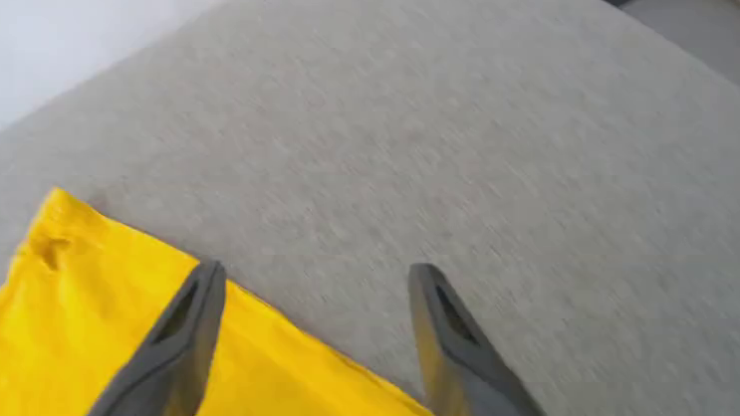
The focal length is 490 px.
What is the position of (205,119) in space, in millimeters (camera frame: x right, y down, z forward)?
(-101, -54, 292)

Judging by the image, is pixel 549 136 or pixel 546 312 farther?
pixel 549 136

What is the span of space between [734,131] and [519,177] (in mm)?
89

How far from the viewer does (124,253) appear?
240 mm

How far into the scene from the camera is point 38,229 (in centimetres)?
25.1

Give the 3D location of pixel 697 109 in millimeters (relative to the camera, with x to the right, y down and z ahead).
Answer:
(142, -43, 228)

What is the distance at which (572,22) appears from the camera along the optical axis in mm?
279

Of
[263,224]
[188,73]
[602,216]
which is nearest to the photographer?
[602,216]

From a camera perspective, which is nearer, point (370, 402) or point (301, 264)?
point (370, 402)

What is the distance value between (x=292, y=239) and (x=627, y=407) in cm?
14.4

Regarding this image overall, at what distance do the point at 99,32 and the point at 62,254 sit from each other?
31.7 cm

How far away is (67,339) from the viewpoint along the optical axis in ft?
0.720

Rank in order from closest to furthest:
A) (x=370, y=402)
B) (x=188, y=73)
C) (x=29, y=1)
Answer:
(x=370, y=402) < (x=188, y=73) < (x=29, y=1)

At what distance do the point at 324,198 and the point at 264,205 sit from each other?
0.102 feet

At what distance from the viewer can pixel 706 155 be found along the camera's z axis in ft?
0.703

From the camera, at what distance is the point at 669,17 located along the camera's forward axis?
27.65 inches

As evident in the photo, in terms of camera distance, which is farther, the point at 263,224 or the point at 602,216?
the point at 263,224

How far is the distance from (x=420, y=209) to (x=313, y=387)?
9.0cm

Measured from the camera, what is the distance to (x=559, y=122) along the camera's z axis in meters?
0.238

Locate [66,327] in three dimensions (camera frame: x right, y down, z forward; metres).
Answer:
(-0.147, 0.058, 0.223)

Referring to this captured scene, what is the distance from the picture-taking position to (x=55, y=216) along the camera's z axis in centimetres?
25.2

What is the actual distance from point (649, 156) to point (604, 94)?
4.1 cm

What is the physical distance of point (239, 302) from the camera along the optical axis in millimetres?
210
